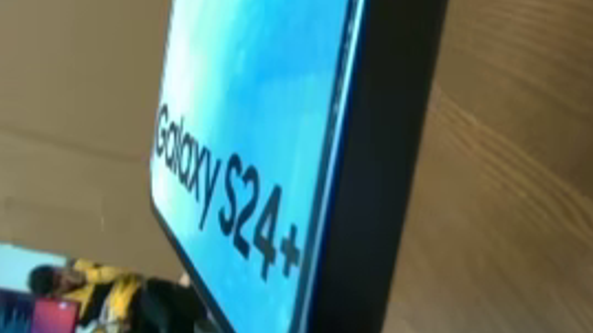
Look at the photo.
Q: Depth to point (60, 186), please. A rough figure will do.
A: 34 inches or so.
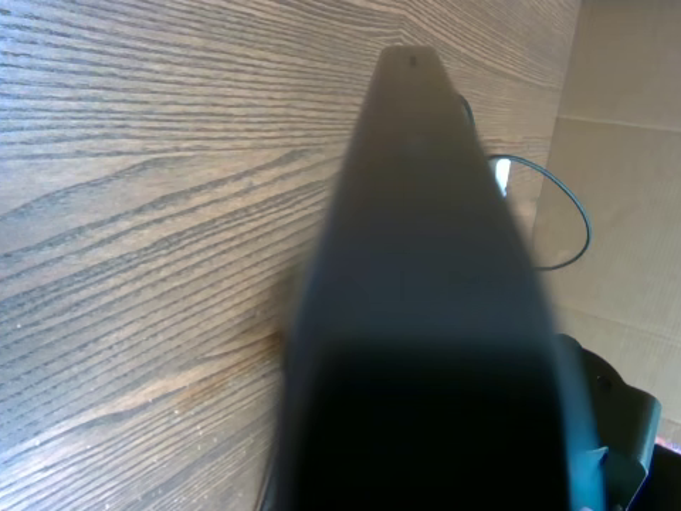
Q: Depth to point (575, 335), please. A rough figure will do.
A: 37 inches or so.
